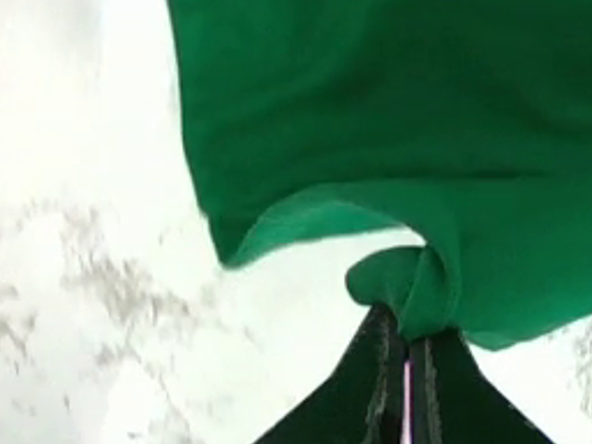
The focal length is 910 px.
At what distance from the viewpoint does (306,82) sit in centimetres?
25.3

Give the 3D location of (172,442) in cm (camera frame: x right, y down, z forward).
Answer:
(-4.4, 8.1, 34.1)

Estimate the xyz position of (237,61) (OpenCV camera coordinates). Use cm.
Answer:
(-1.6, -4.5, 25.6)

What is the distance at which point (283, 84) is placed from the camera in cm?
25.4

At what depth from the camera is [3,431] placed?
0.341 metres

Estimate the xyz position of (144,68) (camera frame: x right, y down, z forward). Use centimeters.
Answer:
(-4.4, -4.6, 27.8)

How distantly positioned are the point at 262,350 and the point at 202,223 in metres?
0.053

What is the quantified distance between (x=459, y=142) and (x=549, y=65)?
33mm

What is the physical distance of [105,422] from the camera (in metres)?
0.338

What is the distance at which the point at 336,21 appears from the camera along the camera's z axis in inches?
9.79

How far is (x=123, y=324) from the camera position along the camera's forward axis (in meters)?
0.319

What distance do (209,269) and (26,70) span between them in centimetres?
8.4

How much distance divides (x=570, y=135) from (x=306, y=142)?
72 mm

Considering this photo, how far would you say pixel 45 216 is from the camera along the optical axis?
0.991 feet

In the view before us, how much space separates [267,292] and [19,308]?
8.3cm

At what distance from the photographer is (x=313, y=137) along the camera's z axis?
25.2cm

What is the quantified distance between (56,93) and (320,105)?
0.084 meters

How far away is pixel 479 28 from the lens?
0.243 meters
